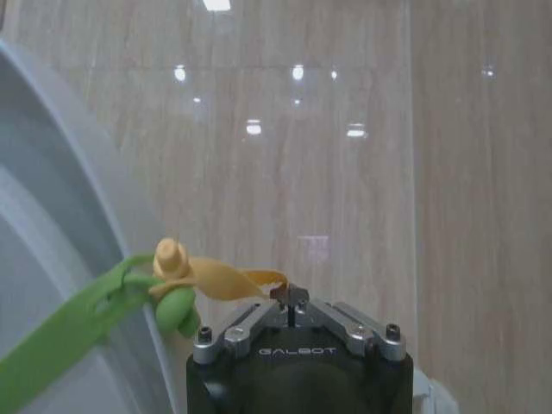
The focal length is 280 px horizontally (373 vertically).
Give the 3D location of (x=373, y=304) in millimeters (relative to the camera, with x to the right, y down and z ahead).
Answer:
(209, 153, 593)

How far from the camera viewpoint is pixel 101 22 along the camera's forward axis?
2.267 feet

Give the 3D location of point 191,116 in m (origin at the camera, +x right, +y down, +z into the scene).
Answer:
(-0.200, -0.166, 0.653)

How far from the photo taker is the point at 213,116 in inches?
25.56

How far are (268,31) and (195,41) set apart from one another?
7.05 inches

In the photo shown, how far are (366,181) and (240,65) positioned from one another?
0.35m

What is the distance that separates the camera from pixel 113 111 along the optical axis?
66.8 cm

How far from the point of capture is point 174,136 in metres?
0.65

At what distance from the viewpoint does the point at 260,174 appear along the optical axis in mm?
628

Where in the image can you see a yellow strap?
(216,278)

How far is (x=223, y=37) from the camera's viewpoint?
667 mm

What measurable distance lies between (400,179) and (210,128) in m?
0.43

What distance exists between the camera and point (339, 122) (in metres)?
0.63

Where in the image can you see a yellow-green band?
(69, 331)

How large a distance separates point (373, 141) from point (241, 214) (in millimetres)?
320

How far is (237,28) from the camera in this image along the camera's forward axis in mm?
666
